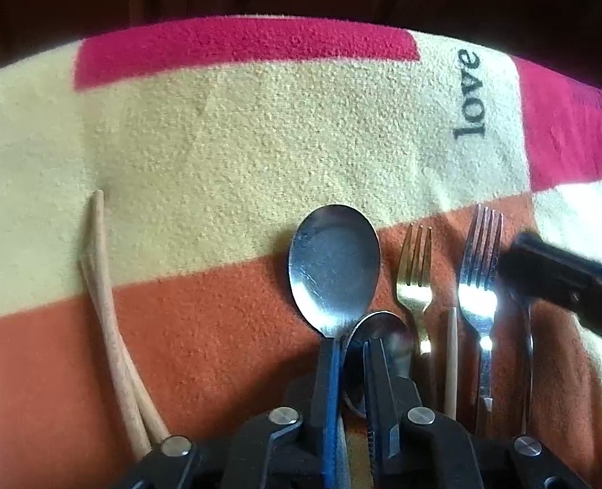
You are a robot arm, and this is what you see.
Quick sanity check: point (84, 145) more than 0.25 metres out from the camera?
no
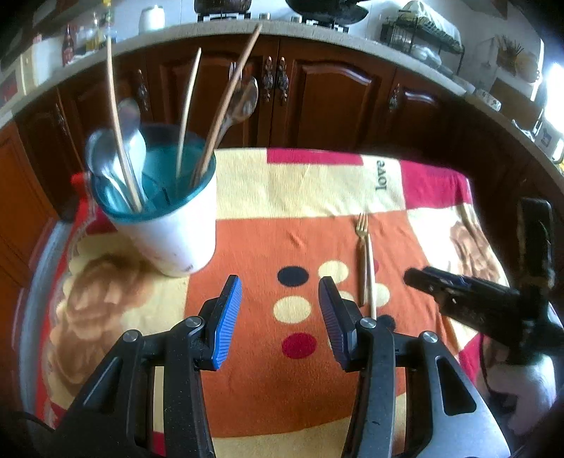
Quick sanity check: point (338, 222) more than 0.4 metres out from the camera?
no
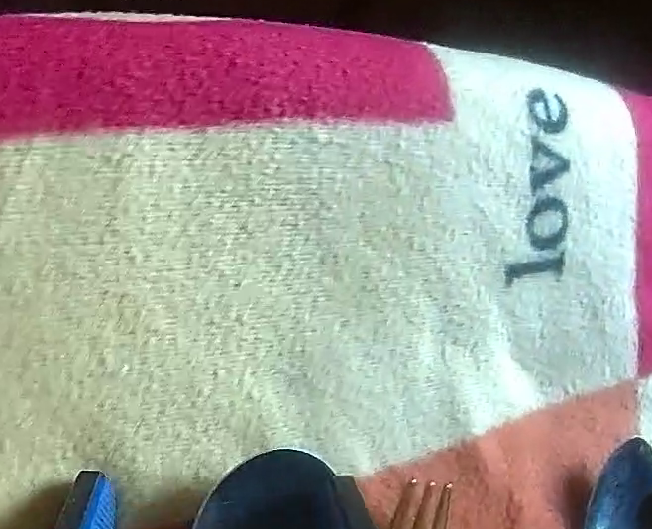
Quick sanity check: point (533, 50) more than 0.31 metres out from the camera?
yes
